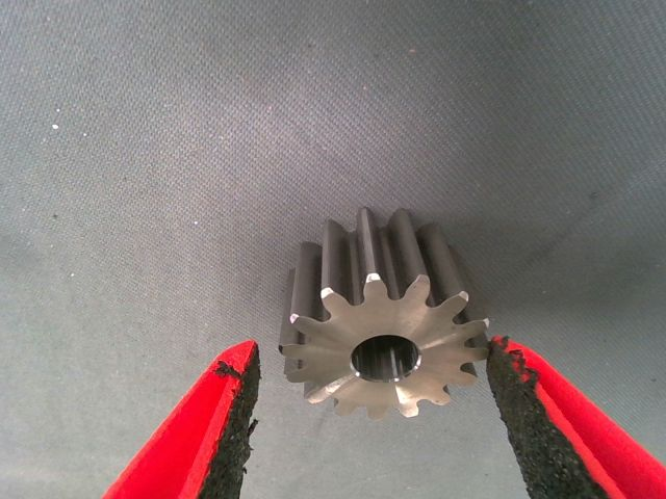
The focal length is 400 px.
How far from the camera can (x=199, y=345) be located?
0.128m

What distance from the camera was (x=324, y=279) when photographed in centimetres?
8.0

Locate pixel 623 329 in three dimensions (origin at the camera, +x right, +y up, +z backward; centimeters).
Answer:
(9.0, -2.7, -12.6)

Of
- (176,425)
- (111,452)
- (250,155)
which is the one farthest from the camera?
(111,452)

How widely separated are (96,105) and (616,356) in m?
0.167

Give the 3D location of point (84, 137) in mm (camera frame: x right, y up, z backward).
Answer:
(-57, 24, -88)

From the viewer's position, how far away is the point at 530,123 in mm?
87

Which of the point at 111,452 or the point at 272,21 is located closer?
the point at 272,21

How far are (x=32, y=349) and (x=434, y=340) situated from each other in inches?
4.97

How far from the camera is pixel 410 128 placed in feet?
0.288

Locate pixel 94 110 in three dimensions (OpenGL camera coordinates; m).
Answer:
(-0.052, 0.028, -0.084)

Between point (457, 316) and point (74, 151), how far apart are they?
0.303 ft

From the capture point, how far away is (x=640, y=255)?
10.9 centimetres

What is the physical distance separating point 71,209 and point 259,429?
108 millimetres

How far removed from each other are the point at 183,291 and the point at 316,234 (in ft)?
0.141

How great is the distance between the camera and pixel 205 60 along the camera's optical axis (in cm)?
7.9

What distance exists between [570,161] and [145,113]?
0.096 metres

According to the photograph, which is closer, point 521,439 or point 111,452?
point 521,439

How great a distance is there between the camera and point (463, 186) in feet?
0.314

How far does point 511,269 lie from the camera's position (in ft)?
0.363

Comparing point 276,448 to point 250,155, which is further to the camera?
point 276,448

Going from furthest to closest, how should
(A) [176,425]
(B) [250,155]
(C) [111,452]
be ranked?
(C) [111,452] > (B) [250,155] > (A) [176,425]

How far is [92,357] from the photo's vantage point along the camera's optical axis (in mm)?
130
